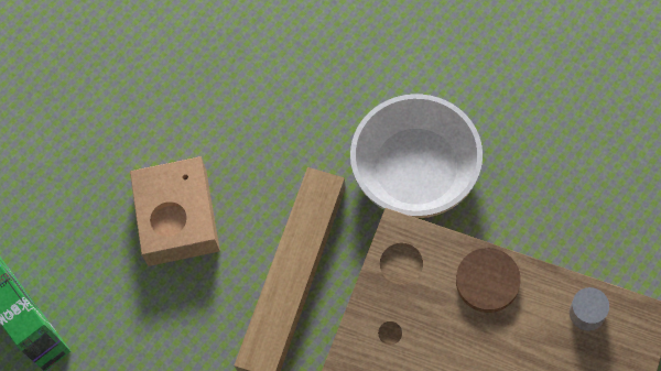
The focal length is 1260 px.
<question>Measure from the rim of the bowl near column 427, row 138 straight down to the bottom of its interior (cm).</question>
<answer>2.3 centimeters</answer>
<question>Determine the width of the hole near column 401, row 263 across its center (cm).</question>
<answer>2.9 centimeters</answer>
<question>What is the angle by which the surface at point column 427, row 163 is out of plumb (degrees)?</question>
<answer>90°</answer>
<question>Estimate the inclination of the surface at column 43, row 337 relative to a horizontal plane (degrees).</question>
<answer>90°</answer>
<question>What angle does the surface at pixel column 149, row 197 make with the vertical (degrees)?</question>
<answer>90°</answer>
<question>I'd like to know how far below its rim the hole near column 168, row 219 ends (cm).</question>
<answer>0.8 centimeters</answer>
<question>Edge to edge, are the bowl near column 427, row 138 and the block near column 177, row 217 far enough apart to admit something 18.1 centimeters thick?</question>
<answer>no</answer>
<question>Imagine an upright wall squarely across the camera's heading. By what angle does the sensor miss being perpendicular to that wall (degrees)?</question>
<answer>22°</answer>
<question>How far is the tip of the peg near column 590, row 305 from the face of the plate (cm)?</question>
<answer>1.8 centimeters</answer>
